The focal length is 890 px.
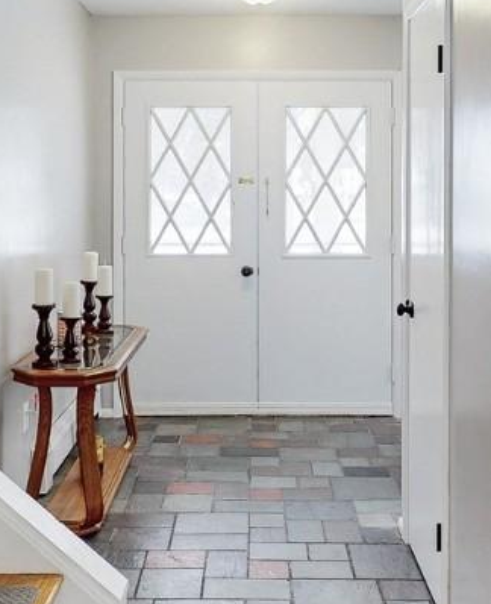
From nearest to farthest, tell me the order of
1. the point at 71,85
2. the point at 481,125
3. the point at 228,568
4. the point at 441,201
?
the point at 481,125 → the point at 441,201 → the point at 228,568 → the point at 71,85

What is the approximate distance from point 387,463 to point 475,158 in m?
2.46

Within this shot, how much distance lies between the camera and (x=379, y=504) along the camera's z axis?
152 inches

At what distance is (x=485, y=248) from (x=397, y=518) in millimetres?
1811

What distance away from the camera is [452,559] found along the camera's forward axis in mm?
2618

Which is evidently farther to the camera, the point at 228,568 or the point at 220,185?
the point at 220,185

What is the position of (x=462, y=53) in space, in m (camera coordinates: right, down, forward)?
(0.60, -0.68, 2.39)

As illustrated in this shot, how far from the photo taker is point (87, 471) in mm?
3378

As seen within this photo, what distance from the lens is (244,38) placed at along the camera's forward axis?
5195 mm

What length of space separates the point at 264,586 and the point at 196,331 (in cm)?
248

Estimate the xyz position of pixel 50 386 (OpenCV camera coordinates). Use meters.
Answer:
(-0.71, 0.31, 3.26)

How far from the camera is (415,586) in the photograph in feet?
9.94

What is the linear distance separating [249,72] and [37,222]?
1.89 meters

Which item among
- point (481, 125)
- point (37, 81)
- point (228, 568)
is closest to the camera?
point (481, 125)

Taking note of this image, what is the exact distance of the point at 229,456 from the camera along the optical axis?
457cm

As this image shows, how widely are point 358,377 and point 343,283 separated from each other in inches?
22.7

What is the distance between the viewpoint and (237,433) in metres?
4.99

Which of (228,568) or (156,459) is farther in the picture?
(156,459)

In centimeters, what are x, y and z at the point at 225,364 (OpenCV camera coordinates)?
(-12, 38, 539)

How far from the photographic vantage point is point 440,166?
273 centimetres

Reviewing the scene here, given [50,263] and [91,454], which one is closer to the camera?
[91,454]

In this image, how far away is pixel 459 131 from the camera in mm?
2447

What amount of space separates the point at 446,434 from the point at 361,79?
3099mm
